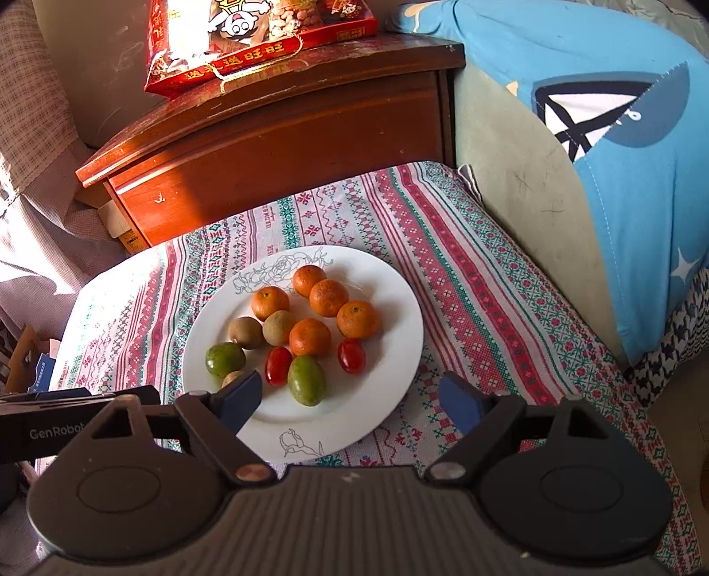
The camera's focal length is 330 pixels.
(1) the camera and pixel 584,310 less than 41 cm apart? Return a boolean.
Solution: true
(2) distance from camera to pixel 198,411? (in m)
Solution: 0.077 m
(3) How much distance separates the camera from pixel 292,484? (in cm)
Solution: 5.3 cm
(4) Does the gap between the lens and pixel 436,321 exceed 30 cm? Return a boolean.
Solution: false
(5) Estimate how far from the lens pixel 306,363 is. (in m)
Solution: 0.224 m
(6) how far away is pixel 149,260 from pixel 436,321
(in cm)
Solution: 37.0 cm
